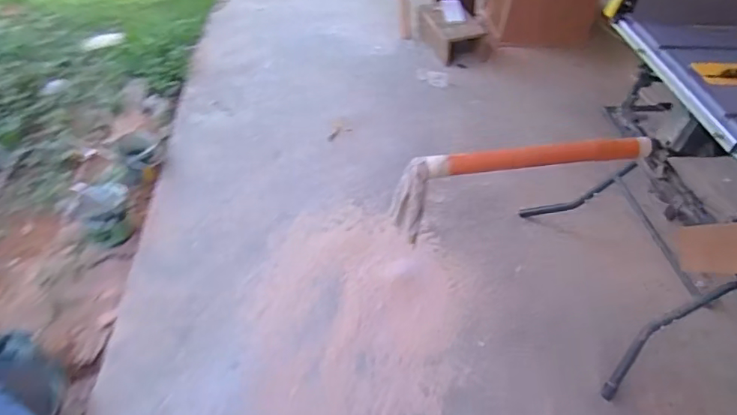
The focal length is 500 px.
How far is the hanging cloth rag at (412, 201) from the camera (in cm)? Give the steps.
Opposite edges: (425, 158), (407, 239)
Actual span ≈ 23.4 cm
Span in the image = sqrt((425 - 407)^2 + (239 - 158)^2) = 83 px
Distance = focal length * actual span / span in the image = 500 * 23.4 / 83 = 141.0 cm
